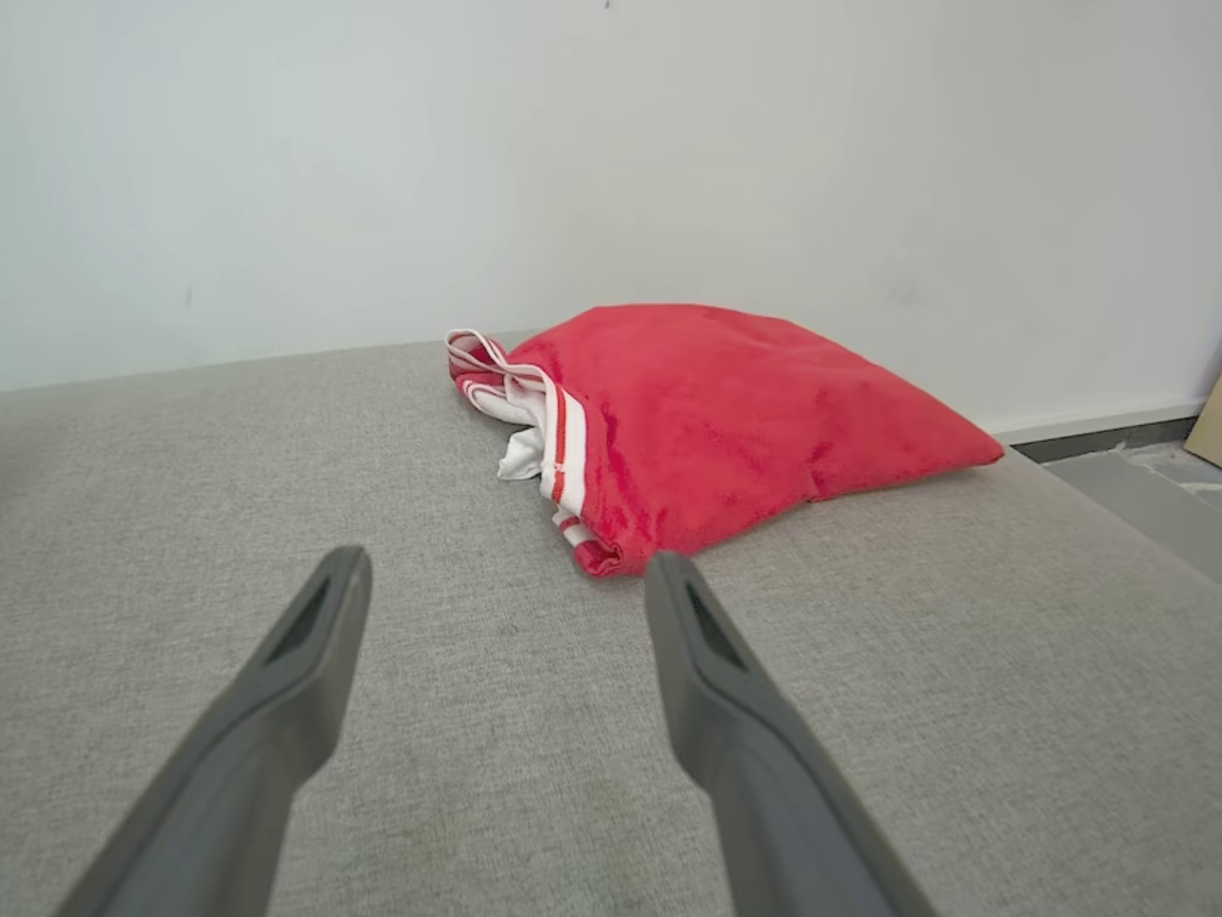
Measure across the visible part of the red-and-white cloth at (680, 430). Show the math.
Physical span ≈ 19.1 cm
Opposite edges: (503, 459), (922, 391)
Span in pixels = √((922 − 503)² + (459 − 391)²) = 424 px
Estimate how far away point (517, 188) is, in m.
0.621
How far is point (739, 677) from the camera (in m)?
0.084
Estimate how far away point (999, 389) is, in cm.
86.8
